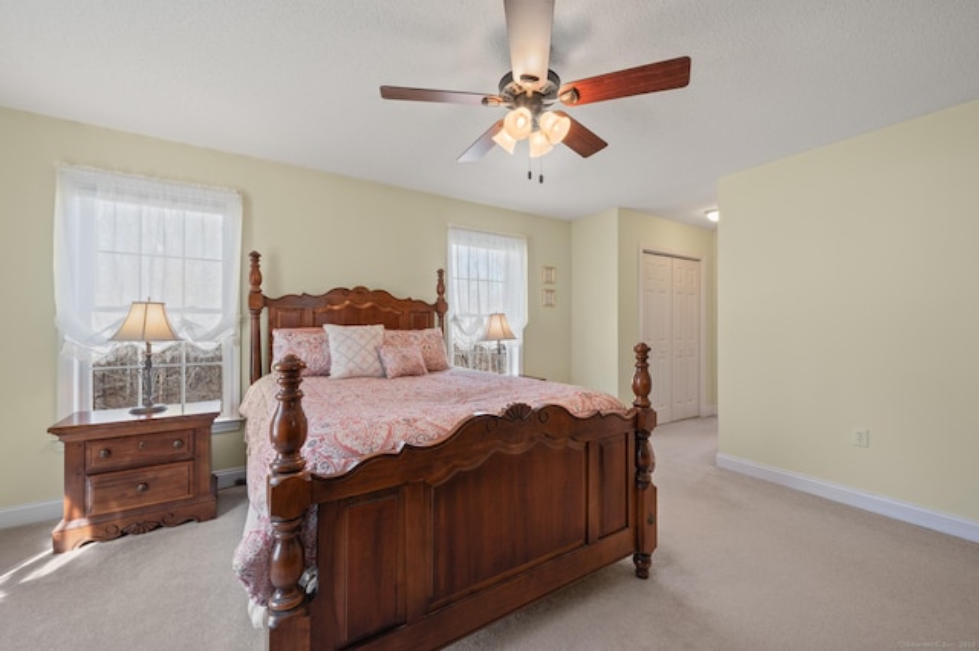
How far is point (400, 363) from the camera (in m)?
3.10
